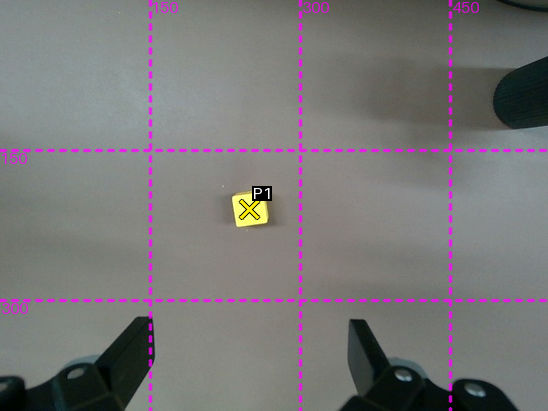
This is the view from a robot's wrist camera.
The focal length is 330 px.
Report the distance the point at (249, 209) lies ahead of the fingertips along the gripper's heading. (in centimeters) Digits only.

35.5

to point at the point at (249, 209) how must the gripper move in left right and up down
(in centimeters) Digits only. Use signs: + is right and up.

-2.7, +1.5

